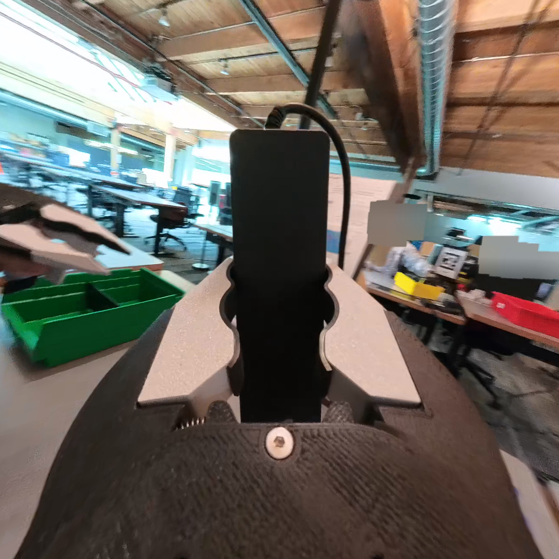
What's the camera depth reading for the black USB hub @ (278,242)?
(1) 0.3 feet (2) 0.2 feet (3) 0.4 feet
(3)
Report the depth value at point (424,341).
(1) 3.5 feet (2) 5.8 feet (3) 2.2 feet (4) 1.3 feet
(2)
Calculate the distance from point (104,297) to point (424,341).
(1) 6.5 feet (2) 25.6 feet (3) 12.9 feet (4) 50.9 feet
(1)
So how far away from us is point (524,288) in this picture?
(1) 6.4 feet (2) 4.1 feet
(1)
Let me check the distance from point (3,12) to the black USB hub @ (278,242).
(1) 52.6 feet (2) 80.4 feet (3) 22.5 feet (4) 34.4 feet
(3)
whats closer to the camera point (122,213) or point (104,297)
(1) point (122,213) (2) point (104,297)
(2)
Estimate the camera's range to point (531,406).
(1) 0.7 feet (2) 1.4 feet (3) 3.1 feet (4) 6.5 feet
(4)
